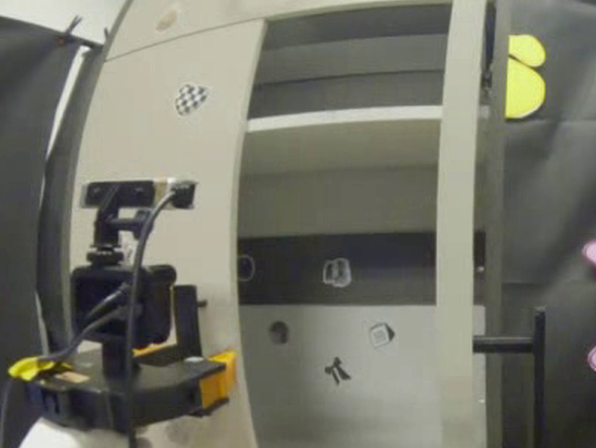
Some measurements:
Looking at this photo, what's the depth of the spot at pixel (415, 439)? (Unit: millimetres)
771 millimetres.
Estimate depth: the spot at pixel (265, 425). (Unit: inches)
34 inches.
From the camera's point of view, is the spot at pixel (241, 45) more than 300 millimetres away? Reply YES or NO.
YES.
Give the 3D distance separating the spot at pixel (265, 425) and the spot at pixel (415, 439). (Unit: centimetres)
29 centimetres.
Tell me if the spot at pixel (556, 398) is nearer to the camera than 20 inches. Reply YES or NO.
NO.
